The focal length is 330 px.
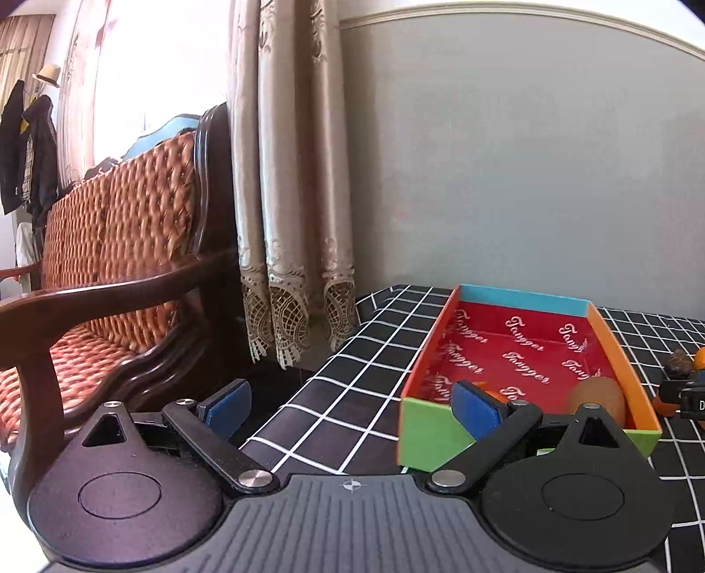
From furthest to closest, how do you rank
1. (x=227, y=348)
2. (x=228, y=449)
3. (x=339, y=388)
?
(x=227, y=348), (x=339, y=388), (x=228, y=449)

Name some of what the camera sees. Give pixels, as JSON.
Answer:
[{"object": "beige lace-hemmed curtain", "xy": [287, 199]}]

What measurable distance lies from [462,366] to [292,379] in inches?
15.29

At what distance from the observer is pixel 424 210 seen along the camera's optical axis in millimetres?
576

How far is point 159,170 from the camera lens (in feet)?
2.062

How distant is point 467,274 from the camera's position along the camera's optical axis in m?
0.576

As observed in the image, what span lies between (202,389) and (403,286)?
0.449m

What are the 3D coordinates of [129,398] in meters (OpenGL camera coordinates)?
(-0.394, -0.167, -0.464)

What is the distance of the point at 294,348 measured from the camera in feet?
1.897

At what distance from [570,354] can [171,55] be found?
142.9 centimetres

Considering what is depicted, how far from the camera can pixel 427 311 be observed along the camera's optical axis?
0.462 metres

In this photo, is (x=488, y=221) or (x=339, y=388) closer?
(x=339, y=388)

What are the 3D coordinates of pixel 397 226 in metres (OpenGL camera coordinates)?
(0.085, 0.145, -0.607)

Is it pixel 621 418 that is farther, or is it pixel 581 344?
pixel 581 344

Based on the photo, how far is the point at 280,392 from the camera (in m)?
0.643

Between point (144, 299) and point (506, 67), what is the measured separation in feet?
2.364

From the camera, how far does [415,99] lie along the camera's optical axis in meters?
0.512

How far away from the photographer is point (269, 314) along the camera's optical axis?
22.70 inches
